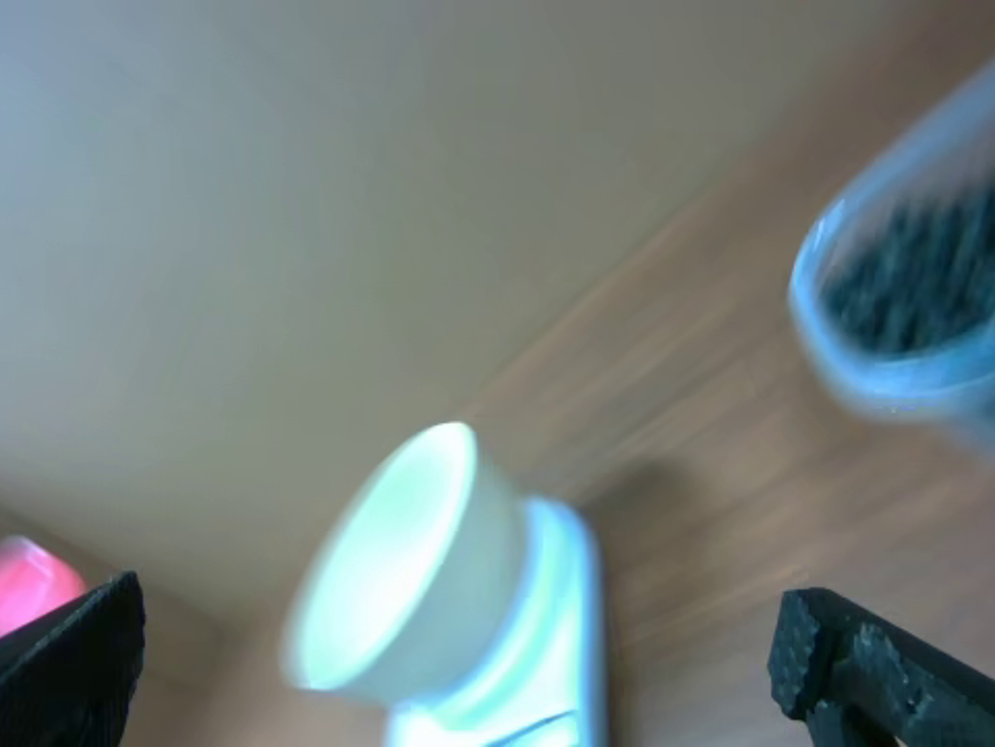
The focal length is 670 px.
Operator: Which horizontal direction in the frame leads the white scale at column 529, row 698 to the pink scoop at column 17, row 582?
A: right
B: left
Robot: B
Operator: In the frame, are the jaws right or left of the white bowl at column 432, row 592?
A: right
B: left
Robot: A
Operator: Toward the white scale at column 529, row 698 in the image: is the pink scoop at column 17, row 582 moved up or down?
A: up
B: down
Robot: B
